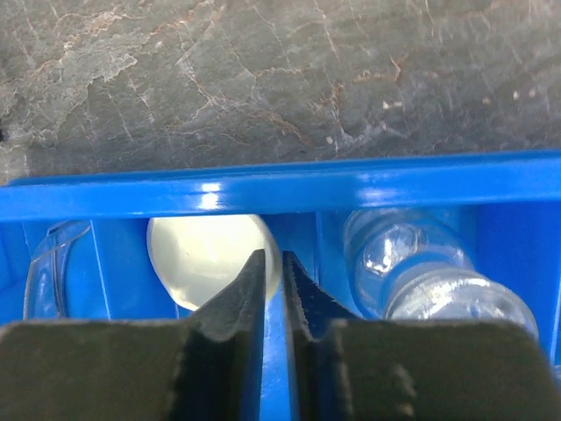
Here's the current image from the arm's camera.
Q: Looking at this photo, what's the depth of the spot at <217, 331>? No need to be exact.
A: about 7cm
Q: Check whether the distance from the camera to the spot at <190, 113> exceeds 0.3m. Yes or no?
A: no
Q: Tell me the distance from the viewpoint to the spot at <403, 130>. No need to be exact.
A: about 17cm
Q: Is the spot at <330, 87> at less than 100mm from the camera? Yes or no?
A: no
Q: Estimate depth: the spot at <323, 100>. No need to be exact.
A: about 17cm
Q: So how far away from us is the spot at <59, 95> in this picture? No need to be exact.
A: about 18cm
